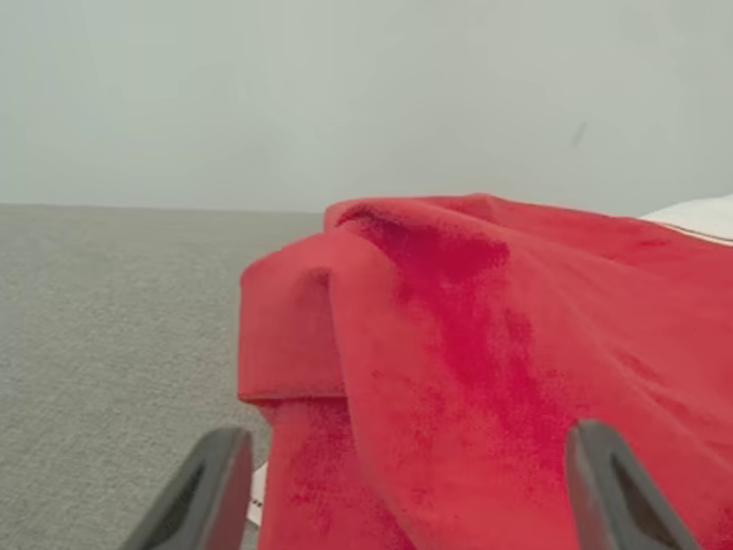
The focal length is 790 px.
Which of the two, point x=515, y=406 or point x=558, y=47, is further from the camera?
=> Point x=558, y=47.
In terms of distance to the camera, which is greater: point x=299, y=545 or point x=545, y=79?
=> Point x=545, y=79.
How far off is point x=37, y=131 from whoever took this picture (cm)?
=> 76.2 cm.
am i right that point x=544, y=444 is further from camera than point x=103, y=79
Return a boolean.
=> False
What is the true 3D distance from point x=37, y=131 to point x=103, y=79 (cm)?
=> 9.8 cm.
